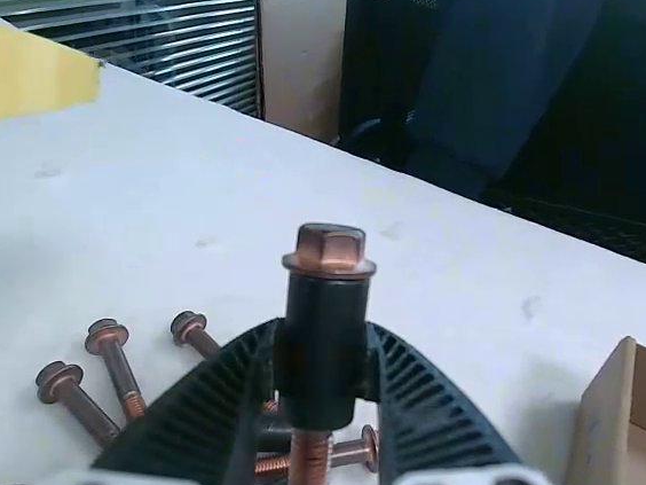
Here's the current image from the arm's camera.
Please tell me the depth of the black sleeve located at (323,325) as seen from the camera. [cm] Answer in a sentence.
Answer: Its depth is about 11.5 centimetres.
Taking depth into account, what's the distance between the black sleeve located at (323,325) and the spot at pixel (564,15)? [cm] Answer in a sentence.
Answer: I'd say 53.9 centimetres.
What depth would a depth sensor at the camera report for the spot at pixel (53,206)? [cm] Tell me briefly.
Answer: Estimated at 35.6 centimetres.
